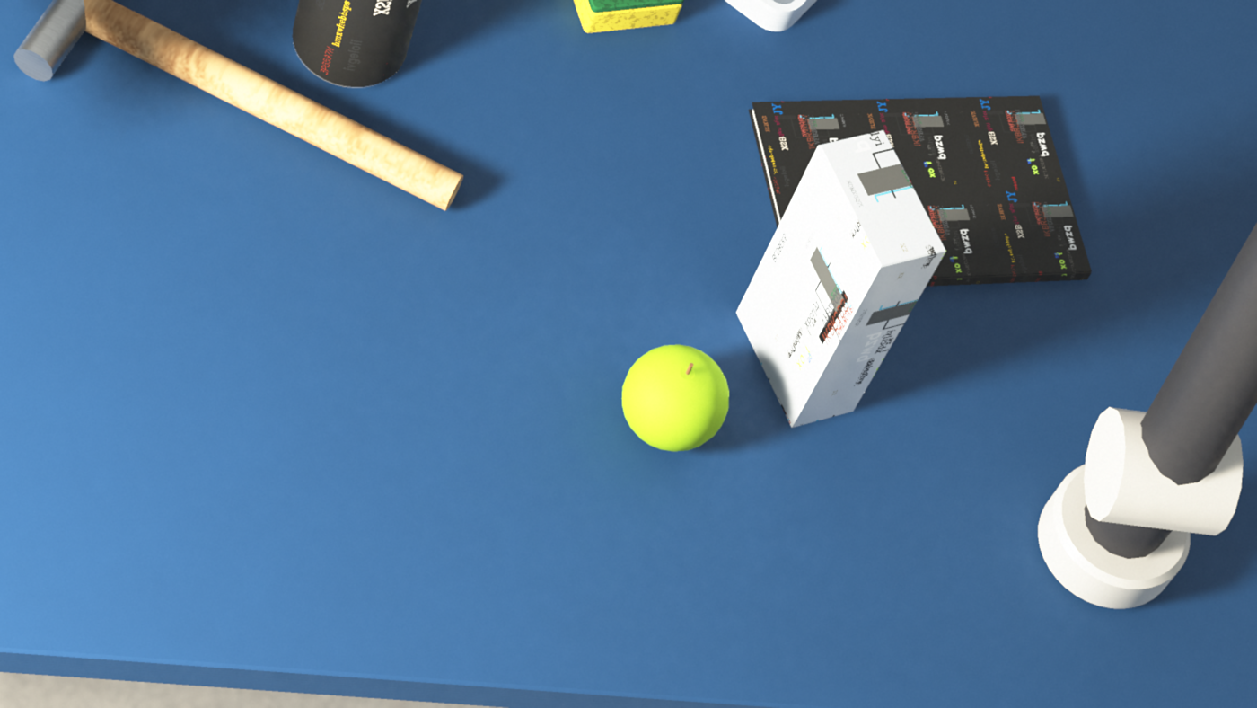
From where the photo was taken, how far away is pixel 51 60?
1.914 metres

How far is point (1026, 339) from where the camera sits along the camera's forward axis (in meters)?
2.002

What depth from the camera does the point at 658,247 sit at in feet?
6.474

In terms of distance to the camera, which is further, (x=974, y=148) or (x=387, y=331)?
(x=974, y=148)

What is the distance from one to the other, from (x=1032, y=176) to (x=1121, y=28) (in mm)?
163

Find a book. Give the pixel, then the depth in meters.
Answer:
(955, 173), 2.046 meters

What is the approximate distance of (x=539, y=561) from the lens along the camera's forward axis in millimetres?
1838

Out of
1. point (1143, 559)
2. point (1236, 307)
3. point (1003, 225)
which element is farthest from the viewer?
point (1003, 225)

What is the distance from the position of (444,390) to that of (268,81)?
229 millimetres

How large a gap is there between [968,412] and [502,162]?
334mm

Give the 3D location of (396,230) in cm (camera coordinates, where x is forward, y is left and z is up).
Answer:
(193.5, 14.4, 7.7)

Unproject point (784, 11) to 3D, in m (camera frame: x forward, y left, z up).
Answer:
(2.067, -0.103, 0.227)

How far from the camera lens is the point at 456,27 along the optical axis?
6.646ft

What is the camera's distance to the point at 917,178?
80.19 inches

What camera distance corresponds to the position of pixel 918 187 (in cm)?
203.3

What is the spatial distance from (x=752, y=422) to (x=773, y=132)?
21.6cm

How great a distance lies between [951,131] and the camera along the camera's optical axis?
2063mm

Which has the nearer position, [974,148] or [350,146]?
[350,146]
